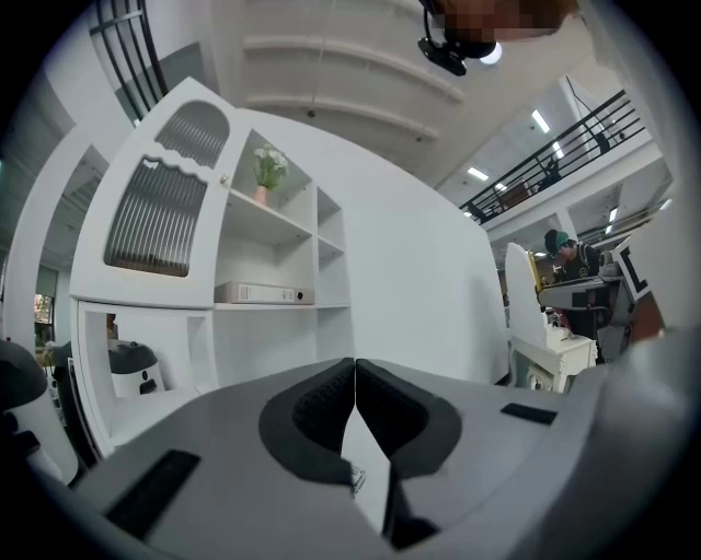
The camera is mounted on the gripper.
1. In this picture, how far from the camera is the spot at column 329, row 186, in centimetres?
Roughly 124.8 centimetres.
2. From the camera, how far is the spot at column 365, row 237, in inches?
I'd estimate 48.8 inches.
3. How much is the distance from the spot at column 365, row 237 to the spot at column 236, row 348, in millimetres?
My estimate is 1140 millimetres.
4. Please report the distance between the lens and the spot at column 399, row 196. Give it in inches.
I'd estimate 58.1 inches.
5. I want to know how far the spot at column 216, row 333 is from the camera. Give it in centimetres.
The depth is 78.2 centimetres.
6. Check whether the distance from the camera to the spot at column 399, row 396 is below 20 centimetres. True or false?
True.
